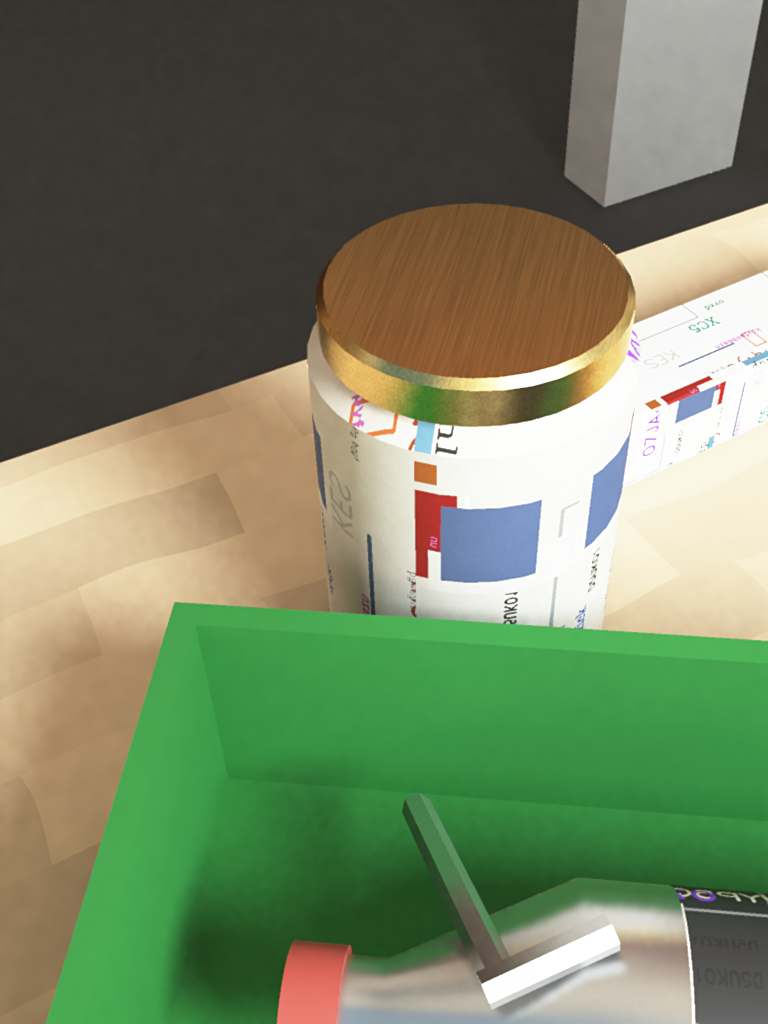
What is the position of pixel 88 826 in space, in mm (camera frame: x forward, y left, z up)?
(364, 88, -94)

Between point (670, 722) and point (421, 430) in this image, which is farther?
point (670, 722)

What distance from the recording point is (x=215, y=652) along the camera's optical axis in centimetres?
32.7

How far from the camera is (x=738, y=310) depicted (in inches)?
18.87

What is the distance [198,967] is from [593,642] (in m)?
0.137

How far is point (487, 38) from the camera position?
8.487 ft

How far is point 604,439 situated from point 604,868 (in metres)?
0.125

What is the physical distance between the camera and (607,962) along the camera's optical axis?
0.834 feet

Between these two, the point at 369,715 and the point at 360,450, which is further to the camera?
the point at 369,715

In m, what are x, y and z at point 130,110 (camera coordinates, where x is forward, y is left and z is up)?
(2.401, 0.498, 0.789)

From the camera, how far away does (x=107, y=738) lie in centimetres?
38.6

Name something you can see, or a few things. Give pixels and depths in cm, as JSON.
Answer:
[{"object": "hex key", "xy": [482, 933], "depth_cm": 26.2}]

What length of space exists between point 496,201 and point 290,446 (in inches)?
68.22

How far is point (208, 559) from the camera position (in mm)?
440

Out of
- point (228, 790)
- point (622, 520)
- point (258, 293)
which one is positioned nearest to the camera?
point (228, 790)

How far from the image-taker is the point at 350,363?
0.296 m

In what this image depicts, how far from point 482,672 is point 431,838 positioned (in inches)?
1.80

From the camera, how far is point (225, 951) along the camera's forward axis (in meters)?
0.331
